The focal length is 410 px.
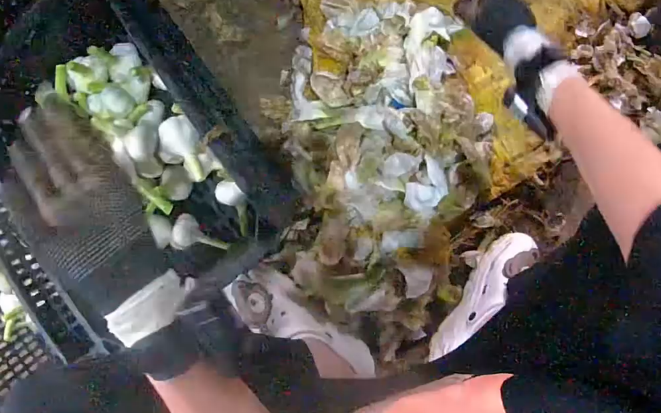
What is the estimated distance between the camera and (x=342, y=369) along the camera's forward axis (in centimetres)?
56.3

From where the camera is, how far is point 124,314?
249 mm

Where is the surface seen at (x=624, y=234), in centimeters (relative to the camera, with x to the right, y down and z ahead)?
(23.5, 2.4, 26.4)

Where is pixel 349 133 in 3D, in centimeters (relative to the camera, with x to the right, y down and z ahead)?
(2.7, -10.0, 55.4)

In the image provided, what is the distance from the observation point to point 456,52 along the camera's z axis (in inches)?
23.01

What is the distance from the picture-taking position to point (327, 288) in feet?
1.985

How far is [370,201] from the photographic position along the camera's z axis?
1.844 feet

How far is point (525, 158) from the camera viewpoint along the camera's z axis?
2.028 feet

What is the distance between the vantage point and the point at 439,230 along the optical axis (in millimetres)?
608

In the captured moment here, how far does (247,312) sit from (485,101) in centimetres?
49.3

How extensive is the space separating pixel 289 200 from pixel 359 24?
0.282 meters

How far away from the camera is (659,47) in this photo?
549 mm

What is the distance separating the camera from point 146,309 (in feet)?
0.826

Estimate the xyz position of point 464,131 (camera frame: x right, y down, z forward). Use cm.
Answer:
(20.9, -11.6, 60.6)
